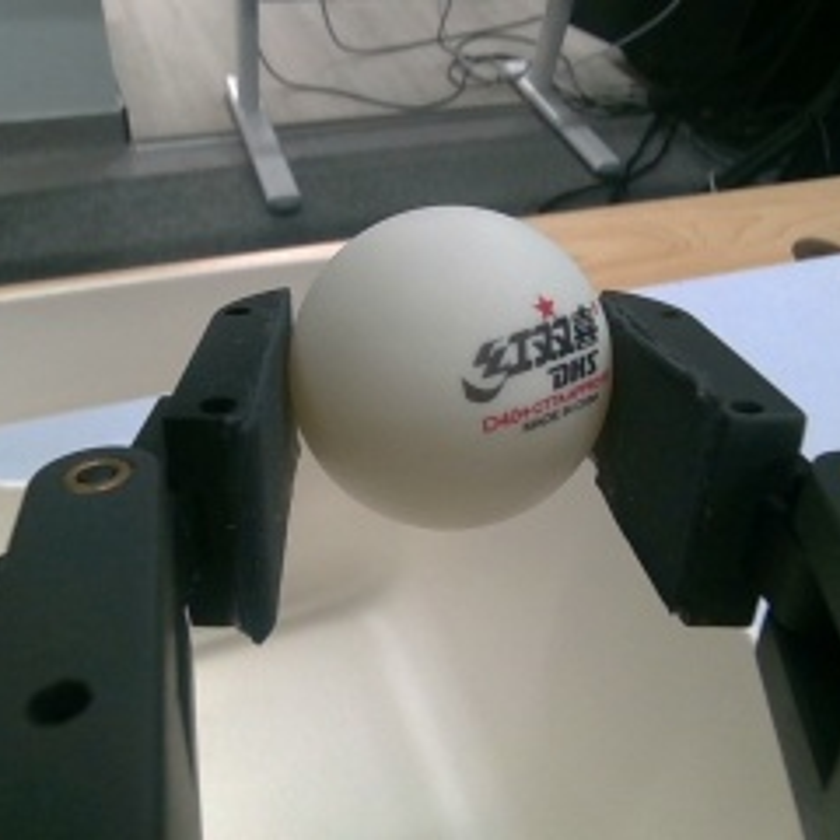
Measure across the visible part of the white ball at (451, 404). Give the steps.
Real size ~ 4.4 cm
Opposite edges: (451, 208), (451, 526)
Size in the image = 526 - 208 = 318 px
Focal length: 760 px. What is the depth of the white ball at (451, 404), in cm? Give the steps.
Depth = focal length * real size / size in the image = 760 * 4.4 / 318 = 10.5 cm
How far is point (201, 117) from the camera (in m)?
1.749
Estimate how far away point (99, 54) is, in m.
1.517
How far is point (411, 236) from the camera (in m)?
0.102
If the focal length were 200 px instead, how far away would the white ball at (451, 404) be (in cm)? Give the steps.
Depth = focal length * real size / size in the image = 200 * 4.4 / 318 = 2.8 cm
